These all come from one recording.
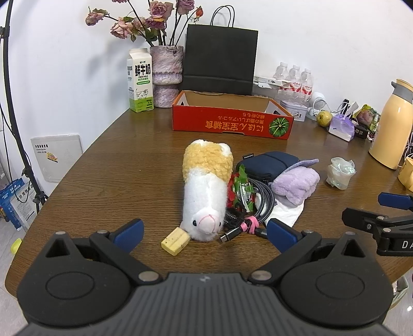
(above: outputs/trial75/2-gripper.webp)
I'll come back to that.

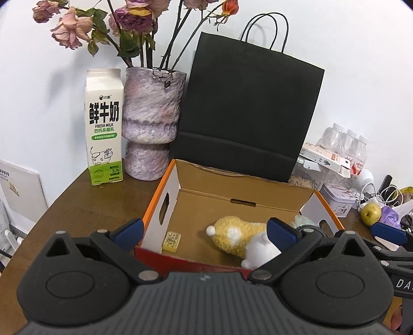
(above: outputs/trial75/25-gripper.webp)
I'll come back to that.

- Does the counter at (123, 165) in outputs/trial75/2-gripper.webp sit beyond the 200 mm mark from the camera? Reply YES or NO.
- YES
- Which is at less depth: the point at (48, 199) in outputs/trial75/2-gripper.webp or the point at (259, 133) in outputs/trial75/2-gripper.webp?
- The point at (48, 199) in outputs/trial75/2-gripper.webp
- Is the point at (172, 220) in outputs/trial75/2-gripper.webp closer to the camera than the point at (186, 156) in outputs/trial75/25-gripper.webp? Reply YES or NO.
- YES
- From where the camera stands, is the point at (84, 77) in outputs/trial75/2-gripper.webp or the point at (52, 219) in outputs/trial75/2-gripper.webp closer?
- The point at (52, 219) in outputs/trial75/2-gripper.webp
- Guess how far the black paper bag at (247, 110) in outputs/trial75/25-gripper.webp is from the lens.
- 343 mm
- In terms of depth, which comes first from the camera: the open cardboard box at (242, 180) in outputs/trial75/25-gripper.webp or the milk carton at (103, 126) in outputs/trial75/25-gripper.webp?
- The milk carton
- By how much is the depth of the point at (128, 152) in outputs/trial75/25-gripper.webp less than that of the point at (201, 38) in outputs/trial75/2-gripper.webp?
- 156 mm
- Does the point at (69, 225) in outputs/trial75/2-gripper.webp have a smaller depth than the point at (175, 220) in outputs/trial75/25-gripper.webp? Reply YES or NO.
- YES
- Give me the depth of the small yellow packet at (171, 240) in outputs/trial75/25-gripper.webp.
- 281 mm
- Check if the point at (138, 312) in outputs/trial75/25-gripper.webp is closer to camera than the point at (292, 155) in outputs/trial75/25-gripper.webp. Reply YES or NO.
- YES
